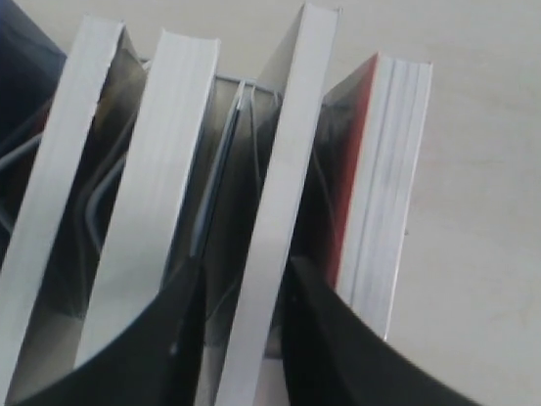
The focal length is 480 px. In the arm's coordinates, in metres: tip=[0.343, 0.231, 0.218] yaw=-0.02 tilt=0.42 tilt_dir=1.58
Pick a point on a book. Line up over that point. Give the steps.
Book: pixel (176, 97)
Spot straight below the gripper: (247, 283)
Gap right in the picture ~ -0.021 m
Gap up in the picture ~ 0.051 m
Picture right, in the arm's axes = (cos(yaw), sin(yaw)) = (cos(-0.02), sin(-0.02)) = (1.000, -0.020)
Picture up, in the arm's axes = (-sin(yaw), cos(yaw)) = (0.020, 1.000)
Move = gap right * picture right + gap up * picture up = -0.021 * (1.000, -0.020) + 0.051 * (0.020, 1.000) = (-0.020, 0.051) m
Goal = tip + move = (0.343, 0.231) + (-0.020, 0.051) = (0.323, 0.282) m
Distance to move = sqrt((-0.020)**2 + 0.051**2) = 0.055 m
Lined up before moving (within 0.02 m)? 0.055 >= 0.02, so no
